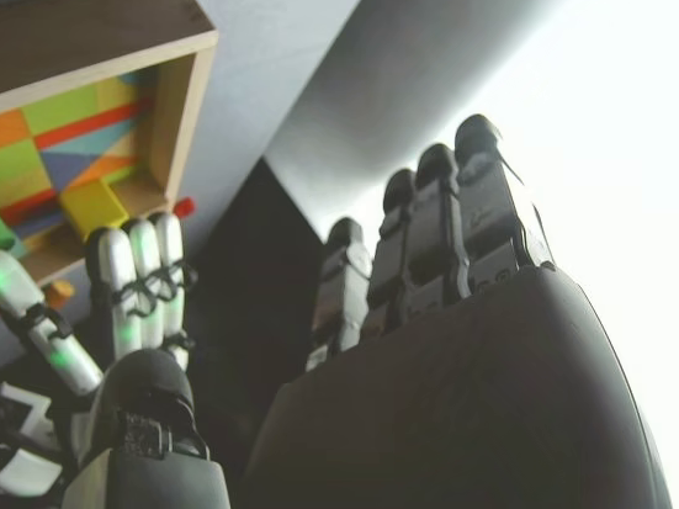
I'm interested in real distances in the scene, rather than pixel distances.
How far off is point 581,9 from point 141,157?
0.35 m

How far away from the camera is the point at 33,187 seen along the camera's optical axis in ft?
0.74

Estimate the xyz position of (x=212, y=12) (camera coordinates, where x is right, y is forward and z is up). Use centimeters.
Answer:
(-6.0, 19.6, 11.4)

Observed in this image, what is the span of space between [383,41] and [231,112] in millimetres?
195

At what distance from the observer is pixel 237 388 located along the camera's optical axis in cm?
77.4

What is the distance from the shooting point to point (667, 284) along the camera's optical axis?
383mm

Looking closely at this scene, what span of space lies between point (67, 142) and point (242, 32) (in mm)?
106

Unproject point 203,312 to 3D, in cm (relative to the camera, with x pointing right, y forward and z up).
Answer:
(-26.2, 79.4, -11.3)

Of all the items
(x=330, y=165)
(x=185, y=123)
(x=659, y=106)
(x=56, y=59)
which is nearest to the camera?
(x=56, y=59)

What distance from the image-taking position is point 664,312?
1.307ft

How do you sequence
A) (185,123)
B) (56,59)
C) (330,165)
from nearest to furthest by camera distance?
1. (56,59)
2. (185,123)
3. (330,165)

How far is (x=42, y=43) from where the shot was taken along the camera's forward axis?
13.0 cm

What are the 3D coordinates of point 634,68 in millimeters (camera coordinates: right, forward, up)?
(232, 312, 147)

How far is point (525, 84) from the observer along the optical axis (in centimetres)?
36.4

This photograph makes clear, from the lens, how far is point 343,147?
509 mm

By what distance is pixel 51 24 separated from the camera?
13.3 cm

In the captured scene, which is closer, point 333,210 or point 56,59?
point 56,59

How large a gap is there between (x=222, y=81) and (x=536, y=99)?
0.902ft

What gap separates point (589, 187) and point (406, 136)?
193 millimetres

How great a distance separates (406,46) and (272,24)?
0.693 ft

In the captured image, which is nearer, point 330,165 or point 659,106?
point 659,106

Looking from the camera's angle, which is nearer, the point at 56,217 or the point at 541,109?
the point at 56,217

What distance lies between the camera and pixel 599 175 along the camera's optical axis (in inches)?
14.51
